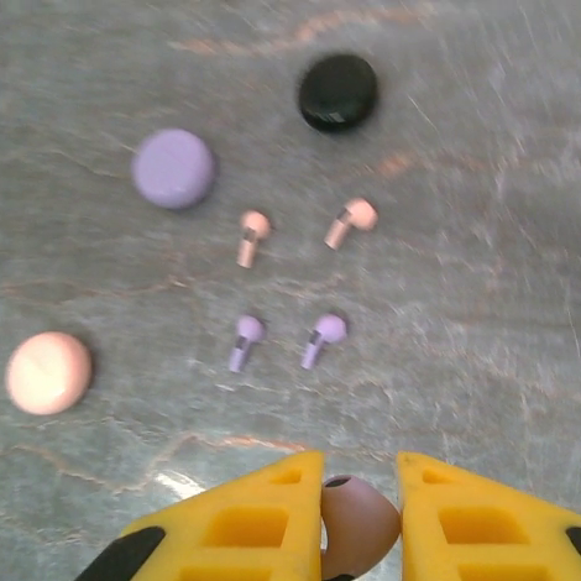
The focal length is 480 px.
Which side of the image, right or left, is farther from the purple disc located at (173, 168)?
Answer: right
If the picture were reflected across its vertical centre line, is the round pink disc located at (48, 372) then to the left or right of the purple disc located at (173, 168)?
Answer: right
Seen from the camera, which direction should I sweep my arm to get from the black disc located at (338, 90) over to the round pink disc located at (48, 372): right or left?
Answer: left
